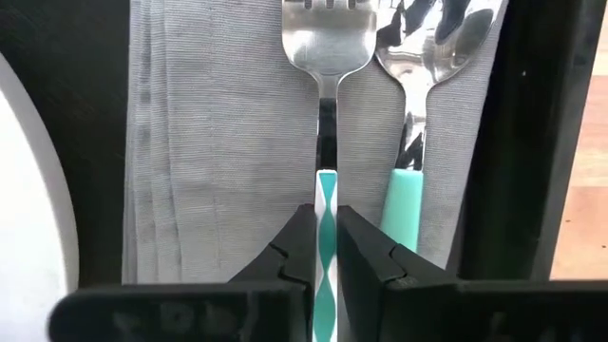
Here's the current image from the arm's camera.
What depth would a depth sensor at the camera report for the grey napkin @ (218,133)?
10 cm
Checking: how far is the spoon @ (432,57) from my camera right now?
10 cm
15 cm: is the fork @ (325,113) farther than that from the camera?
no
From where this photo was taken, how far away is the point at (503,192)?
11 cm
